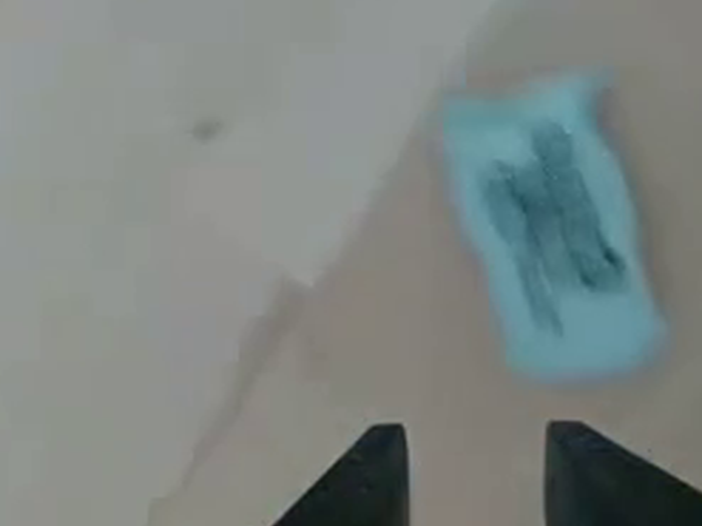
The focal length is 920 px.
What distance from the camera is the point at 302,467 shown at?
0.646 feet

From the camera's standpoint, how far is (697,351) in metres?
0.167

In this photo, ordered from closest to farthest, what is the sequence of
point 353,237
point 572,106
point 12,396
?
1. point 572,106
2. point 353,237
3. point 12,396

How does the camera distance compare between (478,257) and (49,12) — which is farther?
(49,12)

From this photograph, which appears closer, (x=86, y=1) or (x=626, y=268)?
(x=626, y=268)

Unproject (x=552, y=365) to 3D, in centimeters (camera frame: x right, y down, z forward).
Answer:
(3.9, 2.0, 17.6)

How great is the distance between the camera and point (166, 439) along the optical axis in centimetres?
20.6

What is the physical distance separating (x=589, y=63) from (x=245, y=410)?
3.94 inches

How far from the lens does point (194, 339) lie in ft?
0.655

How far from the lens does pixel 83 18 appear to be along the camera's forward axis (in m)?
0.195

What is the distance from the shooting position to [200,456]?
0.204 meters

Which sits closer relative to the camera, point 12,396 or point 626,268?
point 626,268

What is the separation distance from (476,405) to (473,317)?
0.018 meters

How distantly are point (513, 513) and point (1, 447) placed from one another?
0.122 metres

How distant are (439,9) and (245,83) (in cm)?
4.2

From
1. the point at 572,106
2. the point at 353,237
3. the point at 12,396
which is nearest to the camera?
the point at 572,106

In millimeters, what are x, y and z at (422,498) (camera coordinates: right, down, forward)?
(15, 49, 189)

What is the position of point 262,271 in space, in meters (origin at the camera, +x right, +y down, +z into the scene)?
(-0.018, 0.002, 0.192)

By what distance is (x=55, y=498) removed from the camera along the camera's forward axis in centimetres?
21.9

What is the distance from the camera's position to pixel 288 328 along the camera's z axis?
0.631 feet

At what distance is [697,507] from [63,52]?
0.535 ft

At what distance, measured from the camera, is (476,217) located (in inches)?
6.84

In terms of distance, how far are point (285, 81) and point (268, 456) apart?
79 mm
